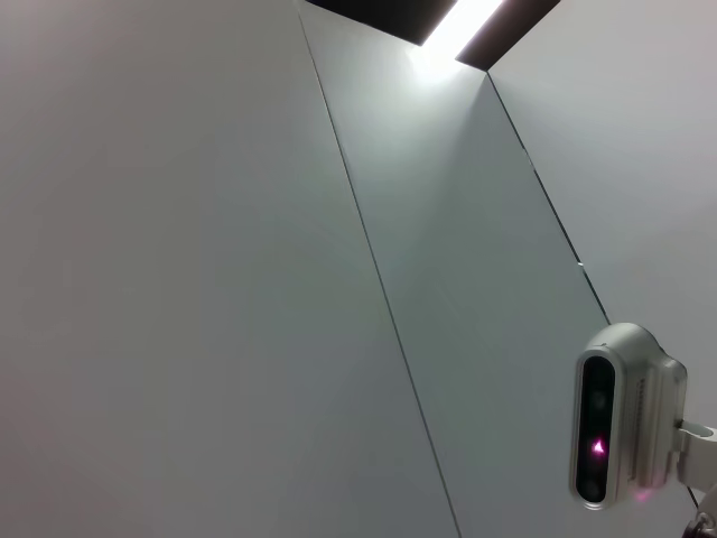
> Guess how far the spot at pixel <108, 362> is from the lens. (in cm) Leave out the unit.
51.7
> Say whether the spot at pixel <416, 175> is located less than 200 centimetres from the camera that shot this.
Yes
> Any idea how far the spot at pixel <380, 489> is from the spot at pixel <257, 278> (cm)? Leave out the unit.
22.0
